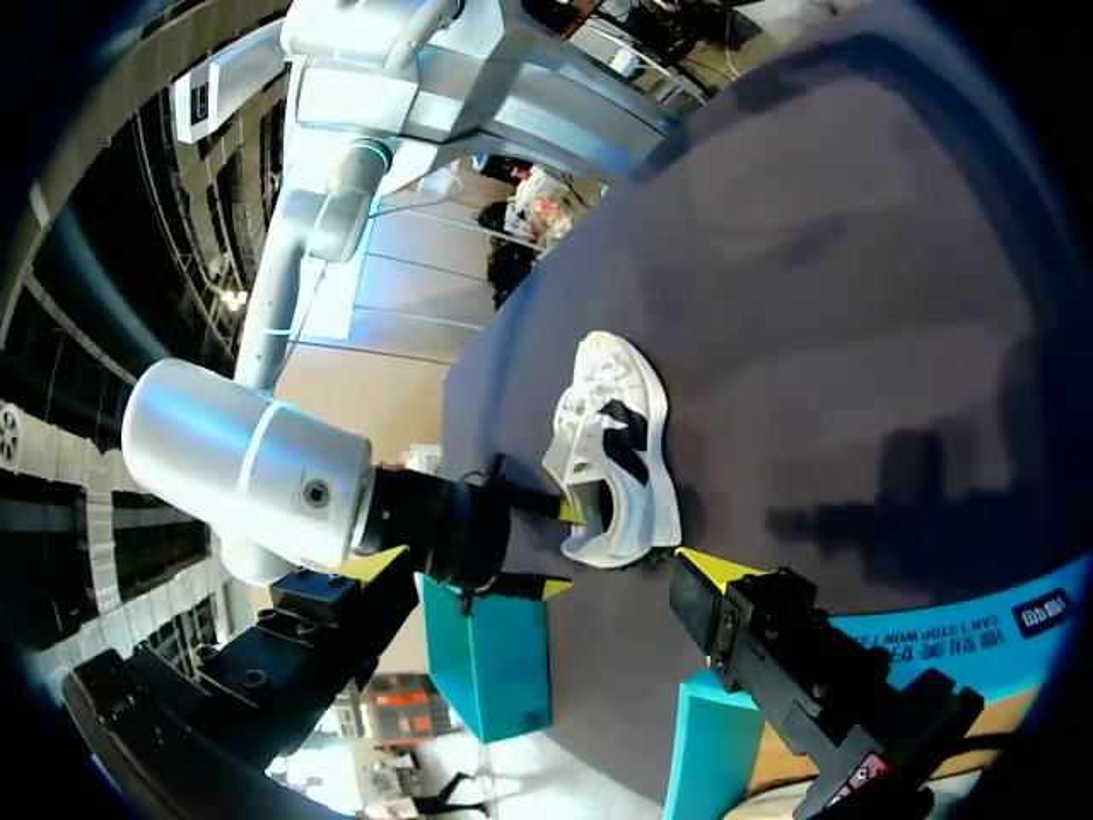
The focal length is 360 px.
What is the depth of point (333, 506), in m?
0.18
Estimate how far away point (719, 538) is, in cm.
31.7
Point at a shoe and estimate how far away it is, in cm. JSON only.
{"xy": [605, 453], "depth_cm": 35.8}
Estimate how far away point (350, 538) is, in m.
0.19
